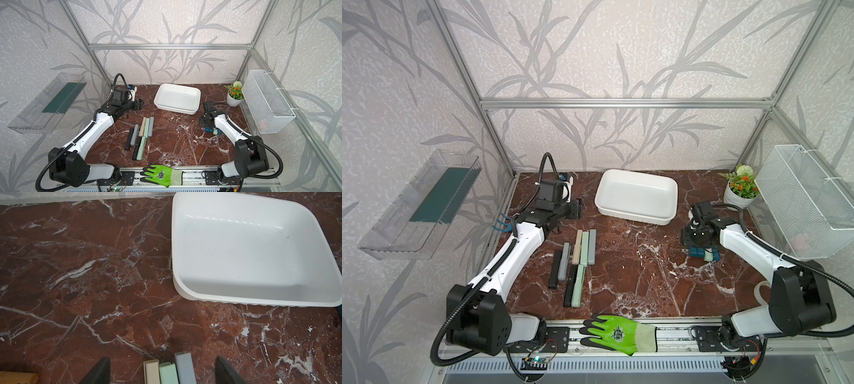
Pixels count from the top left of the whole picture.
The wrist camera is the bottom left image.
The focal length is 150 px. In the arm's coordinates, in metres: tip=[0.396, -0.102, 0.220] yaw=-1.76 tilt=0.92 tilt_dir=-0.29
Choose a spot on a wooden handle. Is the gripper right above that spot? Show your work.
Wooden handle: at (4, 380)
Where the gripper would land: (147, 359)
Offset right in the image ≈ -0.209 m
Offset up in the image ≈ -0.026 m
Image right, in the arm's axes = (cos(yaw), sin(yaw)) = (cos(-1.76), sin(-1.76)) = (-0.188, -0.982)
Image up, in the arm's axes = (-sin(yaw), cos(yaw)) = (0.982, -0.188)
Move = offset right × image right + offset up × image up = -0.209 × (-0.188, -0.982) + (-0.026) × (0.982, -0.188) = (0.014, 0.210) m
Target = tip + move = (0.396, -0.102) + (0.014, 0.210) = (0.410, 0.108) m
Distance to move = √(0.014² + 0.210²) = 0.210 m
Lined up (within 0.02 m)? 0.210 ≥ 0.02, so no
